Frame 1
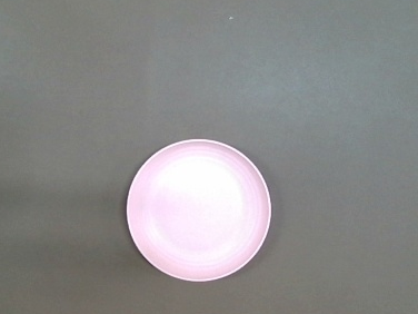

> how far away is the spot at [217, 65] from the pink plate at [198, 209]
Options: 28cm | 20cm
20cm
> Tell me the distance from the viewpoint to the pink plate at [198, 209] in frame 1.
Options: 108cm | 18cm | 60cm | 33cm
60cm
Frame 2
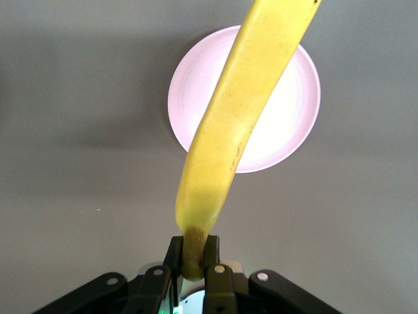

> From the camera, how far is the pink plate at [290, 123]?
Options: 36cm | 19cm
36cm
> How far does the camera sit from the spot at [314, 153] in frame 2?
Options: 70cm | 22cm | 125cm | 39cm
39cm
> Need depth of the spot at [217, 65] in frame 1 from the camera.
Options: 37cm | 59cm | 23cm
59cm
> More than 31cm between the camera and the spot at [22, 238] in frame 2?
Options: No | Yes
Yes
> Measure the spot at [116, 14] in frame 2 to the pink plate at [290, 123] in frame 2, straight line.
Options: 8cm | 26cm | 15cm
26cm
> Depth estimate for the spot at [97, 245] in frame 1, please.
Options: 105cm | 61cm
61cm
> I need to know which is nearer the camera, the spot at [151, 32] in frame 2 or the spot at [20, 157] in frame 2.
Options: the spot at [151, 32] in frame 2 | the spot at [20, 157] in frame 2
the spot at [151, 32] in frame 2
